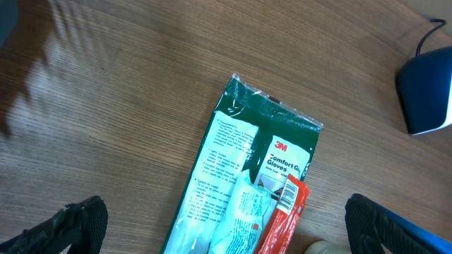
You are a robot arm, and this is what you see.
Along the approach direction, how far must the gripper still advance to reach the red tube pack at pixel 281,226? 3.3 inches forward.
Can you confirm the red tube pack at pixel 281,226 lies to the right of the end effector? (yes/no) Yes
